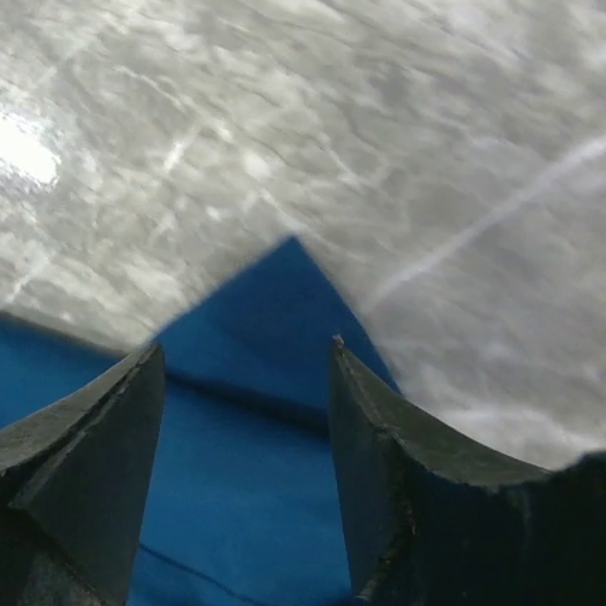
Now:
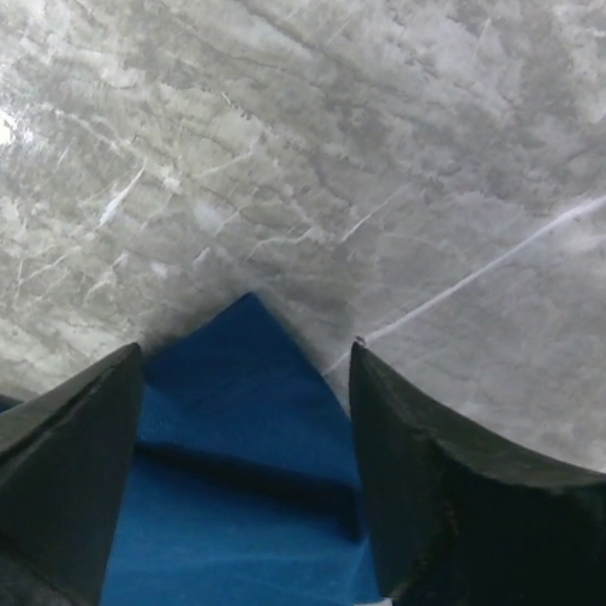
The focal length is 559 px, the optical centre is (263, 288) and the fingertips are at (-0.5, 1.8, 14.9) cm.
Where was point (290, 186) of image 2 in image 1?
[327, 135]
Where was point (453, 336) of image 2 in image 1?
[477, 276]
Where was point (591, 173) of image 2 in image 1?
[596, 117]
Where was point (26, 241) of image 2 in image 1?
[101, 189]
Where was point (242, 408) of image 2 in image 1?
[286, 346]
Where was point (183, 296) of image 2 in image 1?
[233, 238]
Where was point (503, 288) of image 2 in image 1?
[521, 229]
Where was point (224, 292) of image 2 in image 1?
[269, 234]
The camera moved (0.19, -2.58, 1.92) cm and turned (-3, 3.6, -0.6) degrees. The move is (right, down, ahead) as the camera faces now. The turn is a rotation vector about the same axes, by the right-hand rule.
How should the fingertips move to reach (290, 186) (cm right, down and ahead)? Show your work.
Match in image 1: (327, 135)
Lens distortion: small
With the camera's turn undone = (327, 135) rotated by (3, -3.6, 0.6) degrees = (294, 104)
Disparity in y = 104 - 186 = -82 px
Pixels from centre = 104 - 288 = -184 px
Depth = (focal length * move down - pixels from centre * move ahead) / disparity = (559 * (-2.58) - (-184) * 1.92) / (-82) = (-1442.22 - (-353.28)) / (-82) = -1088.94 / (-82) = 13.3 cm
Right of the camera = (x - centre x) * depth / focal length = (290 - 263) * 13.3 / 559 = 0.6 cm
Down from the camera = (y - centre y) * depth / focal length = (186 - 288) * 13.3 / 559 = -2.4 cm
From the fingertips = (right, down, depth) - fingertips = (0.6, -2.4, 13.3) - (-0.5, 1.8, 14.9) = (1.1, -4.2, -1.6) cm
Would the fingertips close on that exact spot? no
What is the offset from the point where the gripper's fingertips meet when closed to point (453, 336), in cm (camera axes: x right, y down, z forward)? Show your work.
Match in image 1: (477, 276)
Lens distortion: small
With the camera's turn undone = (477, 276) rotated by (3, -3.6, 0.6) degrees = (438, 249)
Disparity in y = 249 - 336 = -87 px
Pixels from centre = 249 - 288 = -39 px
Depth = (focal length * move down - pixels from centre * move ahead) / disparity = (559 * (-2.58) - (-39) * 1.92) / (-87) = (-1442.22 - (-74.88)) / (-87) = -1367.34 / (-87) = 15.7 cm
Right of the camera = (x - centre x) * depth / focal length = (453 - 263) * 15.7 / 559 = 5.3 cm
Down from the camera = (y - centre y) * depth / focal length = (336 - 288) * 15.7 / 559 = 1.3 cm
From the fingertips = (right, down, depth) - fingertips = (5.3, 1.3, 15.7) - (-0.5, 1.8, 14.9) = (5.8, -0.5, 0.8) cm
Would the fingertips close on that exact spot? no
